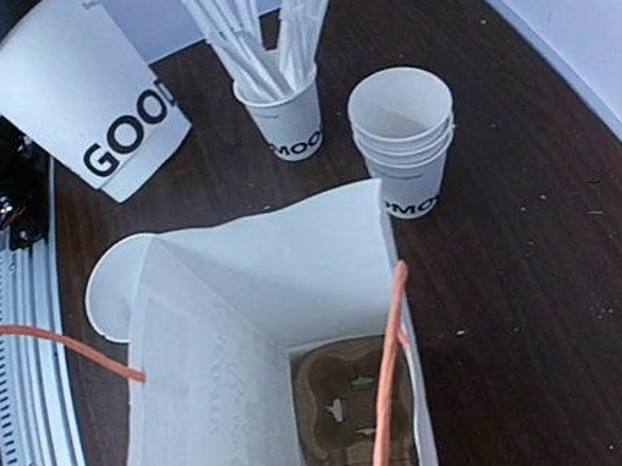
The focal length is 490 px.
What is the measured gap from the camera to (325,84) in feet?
2.064

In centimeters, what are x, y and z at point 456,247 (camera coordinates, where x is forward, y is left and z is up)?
(47.9, -14.7, -1.4)

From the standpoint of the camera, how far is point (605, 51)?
1.641 feet

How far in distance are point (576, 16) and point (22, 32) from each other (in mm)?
606

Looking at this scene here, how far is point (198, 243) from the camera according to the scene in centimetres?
22.9

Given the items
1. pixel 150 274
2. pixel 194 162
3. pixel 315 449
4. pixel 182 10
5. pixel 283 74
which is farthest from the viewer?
pixel 182 10

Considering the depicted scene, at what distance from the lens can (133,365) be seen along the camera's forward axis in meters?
0.201

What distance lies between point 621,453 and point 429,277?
0.254m

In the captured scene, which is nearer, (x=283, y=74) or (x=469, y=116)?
(x=283, y=74)

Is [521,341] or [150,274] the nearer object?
[150,274]

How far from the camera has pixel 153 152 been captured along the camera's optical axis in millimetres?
244

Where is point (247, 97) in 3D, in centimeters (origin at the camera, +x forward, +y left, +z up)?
(49.8, 6.8, 14.1)

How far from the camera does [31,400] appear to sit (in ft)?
1.627

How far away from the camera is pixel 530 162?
50.8 centimetres

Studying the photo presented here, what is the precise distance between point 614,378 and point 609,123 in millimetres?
323

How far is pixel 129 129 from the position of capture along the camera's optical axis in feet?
0.770

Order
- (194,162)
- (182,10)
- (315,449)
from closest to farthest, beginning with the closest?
1. (315,449)
2. (194,162)
3. (182,10)

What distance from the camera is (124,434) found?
0.456 meters

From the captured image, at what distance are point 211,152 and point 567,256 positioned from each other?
1.437 ft

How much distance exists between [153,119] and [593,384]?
1.365 feet

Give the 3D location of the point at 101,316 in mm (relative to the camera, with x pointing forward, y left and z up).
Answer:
(470, 217, -83)

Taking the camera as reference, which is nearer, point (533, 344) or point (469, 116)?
point (533, 344)

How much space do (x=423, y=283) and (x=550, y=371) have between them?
0.150 meters
